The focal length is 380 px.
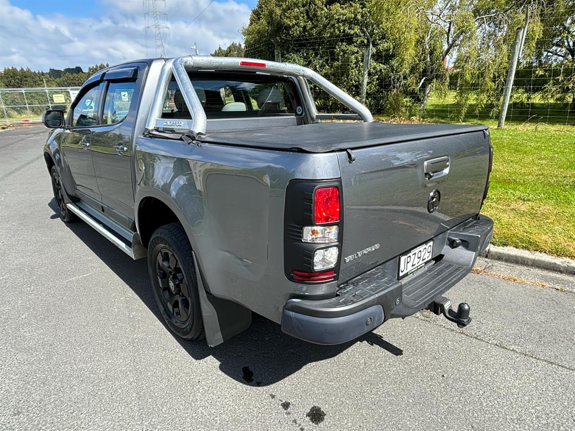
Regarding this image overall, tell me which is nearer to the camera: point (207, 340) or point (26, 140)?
point (207, 340)

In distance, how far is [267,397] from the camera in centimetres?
231

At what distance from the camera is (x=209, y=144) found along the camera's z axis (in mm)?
2195

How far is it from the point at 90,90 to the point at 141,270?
83.0 inches

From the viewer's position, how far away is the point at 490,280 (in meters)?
3.63

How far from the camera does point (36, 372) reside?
2.54 m

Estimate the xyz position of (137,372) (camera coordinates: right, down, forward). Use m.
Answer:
(-1.01, 1.05, 2.53)

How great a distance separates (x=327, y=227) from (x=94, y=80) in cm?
350

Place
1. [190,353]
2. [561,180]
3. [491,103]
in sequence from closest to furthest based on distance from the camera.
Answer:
[190,353]
[561,180]
[491,103]

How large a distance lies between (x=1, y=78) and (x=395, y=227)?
85924mm

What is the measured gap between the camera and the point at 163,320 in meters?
3.13

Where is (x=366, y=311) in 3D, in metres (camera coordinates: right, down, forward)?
(0.40, 0.48, 1.89)

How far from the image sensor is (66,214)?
18.0 feet

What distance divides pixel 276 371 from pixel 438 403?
101cm

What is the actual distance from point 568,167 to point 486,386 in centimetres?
594

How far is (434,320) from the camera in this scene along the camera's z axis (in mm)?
3072

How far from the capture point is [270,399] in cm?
229

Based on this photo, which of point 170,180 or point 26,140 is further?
point 26,140

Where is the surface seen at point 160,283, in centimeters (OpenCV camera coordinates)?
(-99, 53, 293)

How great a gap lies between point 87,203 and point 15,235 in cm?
157

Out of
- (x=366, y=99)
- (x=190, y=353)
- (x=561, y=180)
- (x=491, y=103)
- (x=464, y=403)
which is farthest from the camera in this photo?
(x=366, y=99)

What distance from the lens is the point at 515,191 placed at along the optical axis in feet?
18.0

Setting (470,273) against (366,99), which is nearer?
(470,273)
